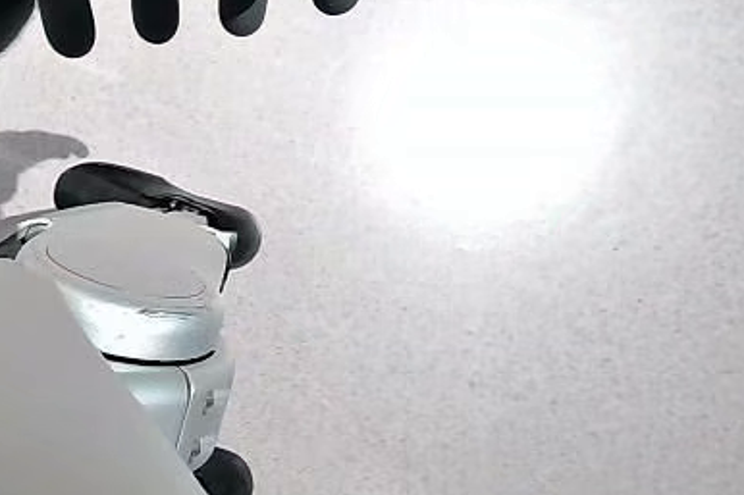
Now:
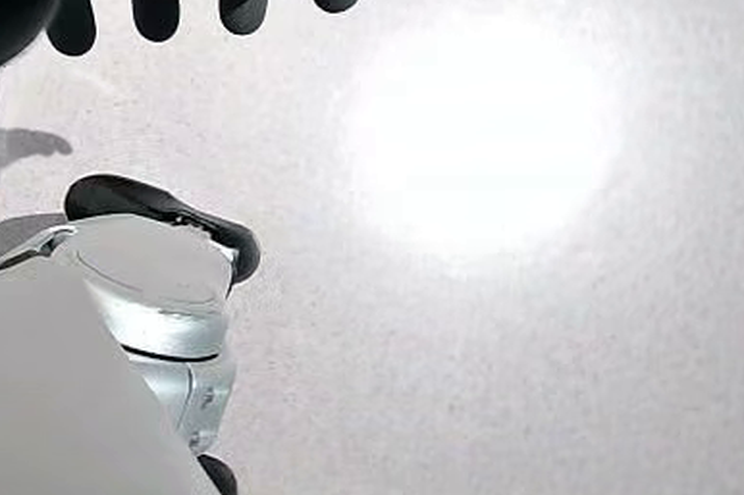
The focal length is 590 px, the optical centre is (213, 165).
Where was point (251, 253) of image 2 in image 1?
[251, 236]
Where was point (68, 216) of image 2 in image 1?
[58, 207]
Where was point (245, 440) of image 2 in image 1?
[256, 429]
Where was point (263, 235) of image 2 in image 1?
[263, 217]
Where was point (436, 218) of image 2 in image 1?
[445, 188]
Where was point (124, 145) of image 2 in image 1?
[114, 132]
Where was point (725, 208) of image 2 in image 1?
out of view
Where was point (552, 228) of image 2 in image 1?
[568, 190]
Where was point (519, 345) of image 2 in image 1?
[539, 315]
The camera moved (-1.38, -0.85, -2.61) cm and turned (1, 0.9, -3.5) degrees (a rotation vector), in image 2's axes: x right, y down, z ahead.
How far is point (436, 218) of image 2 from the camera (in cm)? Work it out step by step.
In image 1: (445, 188)
Lens distortion: small
Corrected for the turn = (445, 188) rotated by (-1, -0.9, 3.5) degrees = (432, 212)
Disparity in y = 212 - 218 = -6 px, too small to triangulate
Estimated depth: about 58.3 cm
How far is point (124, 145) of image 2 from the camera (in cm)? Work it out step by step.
In image 1: (114, 132)
Lens distortion: small
Corrected for the turn = (114, 132) rotated by (-1, -0.9, 3.5) degrees = (106, 136)
Disparity in x = 106 - 124 = -18 px
Pixels from centre = 106 - 213 = -107 px
Depth = (focal length * move right - pixels from centre * move ahead) / disparity = (590 * (-1.38) - (-107) * (-2.61)) / (-18) = (-814.2 - 279.27) / (-18) = -1093.47 / (-18) = 60.7 cm
